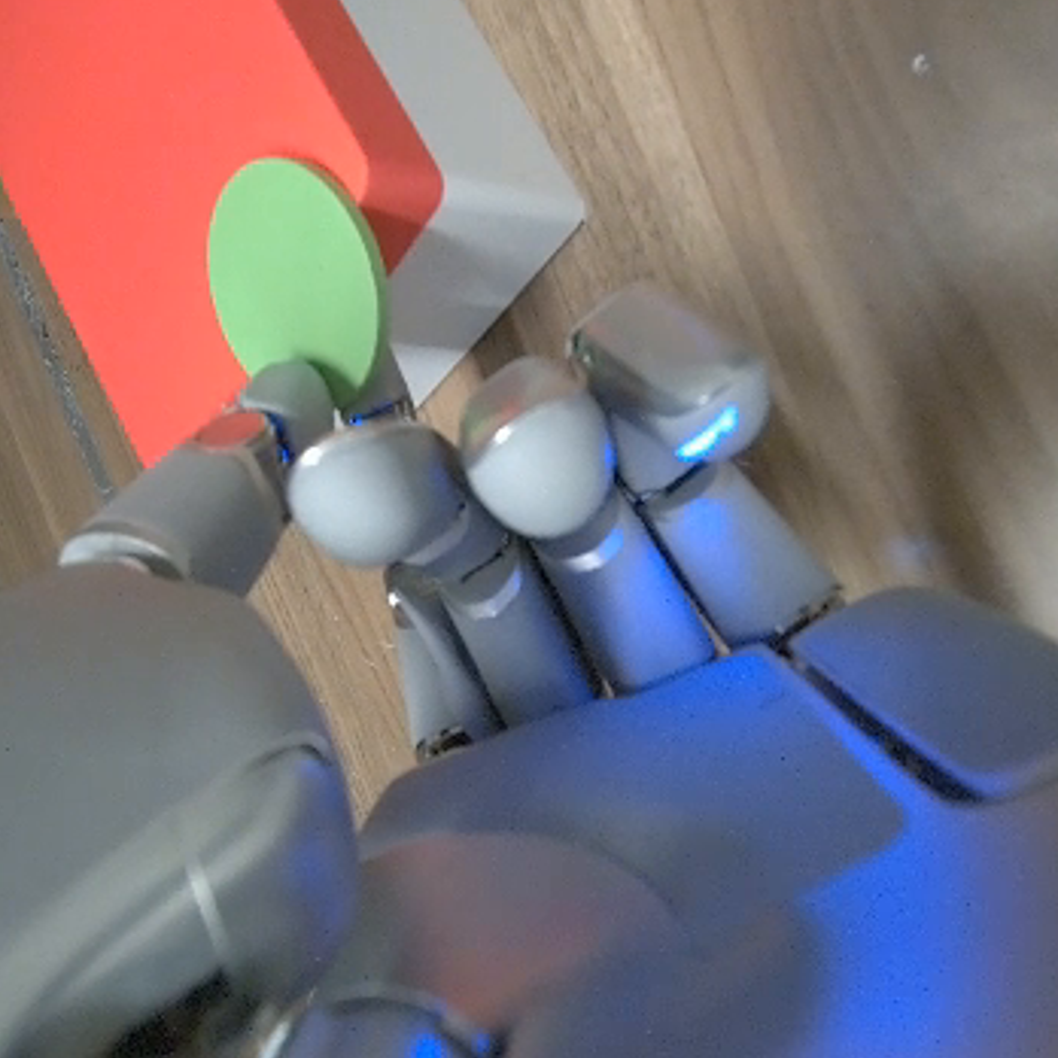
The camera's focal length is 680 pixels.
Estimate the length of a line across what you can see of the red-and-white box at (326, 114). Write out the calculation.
True size ~ 14.2 cm
Edges: (41, 257), (482, 37)
Size in pixels = sqrt((482 - 41)**2 + (257 - 37)**2) = 493 px
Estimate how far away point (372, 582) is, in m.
0.267
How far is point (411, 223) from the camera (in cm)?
14.4
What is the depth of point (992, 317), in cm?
13.4
